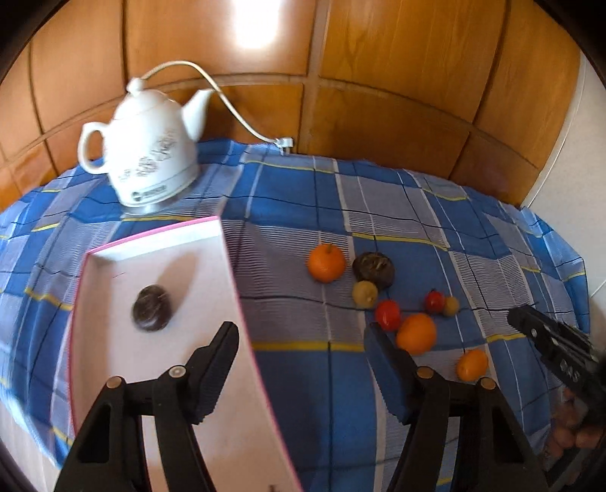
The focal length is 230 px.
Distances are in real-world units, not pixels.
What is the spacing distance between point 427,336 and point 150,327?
25.4 cm

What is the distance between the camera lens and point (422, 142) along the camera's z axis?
0.417 metres

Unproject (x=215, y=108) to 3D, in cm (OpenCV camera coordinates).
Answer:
(-16.7, -30.4, 36.0)

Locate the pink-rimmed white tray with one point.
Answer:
[230, 265]

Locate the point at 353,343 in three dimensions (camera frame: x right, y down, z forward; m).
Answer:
(0.049, 0.073, 0.201)

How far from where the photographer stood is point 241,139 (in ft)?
1.383

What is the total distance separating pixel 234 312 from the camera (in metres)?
0.210

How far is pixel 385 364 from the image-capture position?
3.17 inches

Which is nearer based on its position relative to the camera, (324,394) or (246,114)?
(324,394)

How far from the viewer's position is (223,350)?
87 millimetres

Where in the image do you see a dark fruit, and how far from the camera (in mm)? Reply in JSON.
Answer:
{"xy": [151, 309], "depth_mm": 175}

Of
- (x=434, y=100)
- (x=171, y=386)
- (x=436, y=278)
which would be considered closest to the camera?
(x=171, y=386)

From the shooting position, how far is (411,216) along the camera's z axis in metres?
0.346

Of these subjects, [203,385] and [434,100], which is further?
[434,100]

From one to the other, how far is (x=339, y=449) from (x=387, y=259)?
20.2cm

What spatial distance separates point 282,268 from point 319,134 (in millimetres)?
324

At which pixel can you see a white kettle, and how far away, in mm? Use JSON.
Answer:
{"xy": [147, 151], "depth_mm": 227}

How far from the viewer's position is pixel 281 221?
0.966 ft

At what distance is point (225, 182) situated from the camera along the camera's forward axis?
33.7cm

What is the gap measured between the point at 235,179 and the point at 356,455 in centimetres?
38.6
